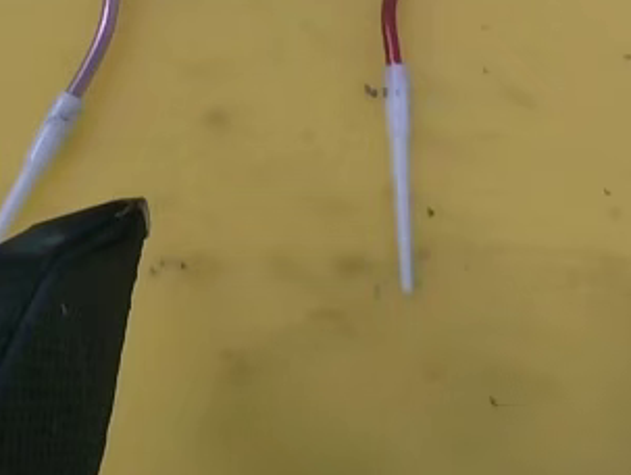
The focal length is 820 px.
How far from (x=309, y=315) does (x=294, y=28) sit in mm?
58

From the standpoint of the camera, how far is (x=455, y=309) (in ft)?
0.49

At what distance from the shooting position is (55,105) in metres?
0.15

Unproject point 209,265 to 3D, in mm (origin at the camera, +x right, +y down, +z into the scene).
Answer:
(-19, 5, 148)

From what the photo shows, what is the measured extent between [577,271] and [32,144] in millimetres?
102

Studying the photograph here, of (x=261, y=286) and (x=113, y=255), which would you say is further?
(x=261, y=286)

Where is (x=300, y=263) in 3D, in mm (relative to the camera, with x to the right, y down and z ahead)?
(-3, 4, 149)

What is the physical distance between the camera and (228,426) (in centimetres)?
13.8

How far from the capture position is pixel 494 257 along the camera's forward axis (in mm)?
151

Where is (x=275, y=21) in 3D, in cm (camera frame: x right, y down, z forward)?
(-0.8, -4.4, 16.2)

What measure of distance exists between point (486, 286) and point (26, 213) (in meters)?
0.08

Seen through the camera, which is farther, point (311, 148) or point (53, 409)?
point (311, 148)

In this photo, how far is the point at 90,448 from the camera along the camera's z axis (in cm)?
8.8

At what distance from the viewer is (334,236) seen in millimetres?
151

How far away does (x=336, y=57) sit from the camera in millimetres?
161

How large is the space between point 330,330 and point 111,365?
56 mm

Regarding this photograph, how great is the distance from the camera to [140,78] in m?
0.16

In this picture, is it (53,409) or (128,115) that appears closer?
(53,409)

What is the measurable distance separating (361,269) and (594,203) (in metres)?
0.05

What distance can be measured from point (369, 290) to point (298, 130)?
0.110 ft

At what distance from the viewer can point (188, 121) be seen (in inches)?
6.11
